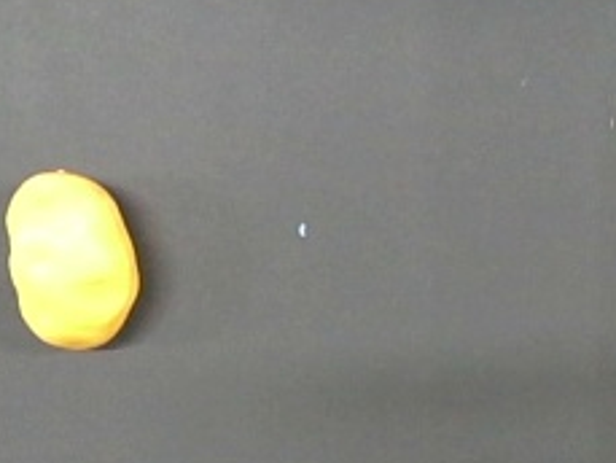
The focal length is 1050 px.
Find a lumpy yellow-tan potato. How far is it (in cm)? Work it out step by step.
Position in the image: (73, 257)
Edge pixels: (55, 173), (89, 347)
Size in the image = √((89 - 55)² + (347 - 173)²) = 177 px
Actual size ≈ 9.1 cm
Distance = focal length × actual size / size in the image = 1050 × 9.1 / 177 = 54.0 cm
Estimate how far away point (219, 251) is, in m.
0.576
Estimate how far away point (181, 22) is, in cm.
55.0
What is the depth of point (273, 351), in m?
0.587
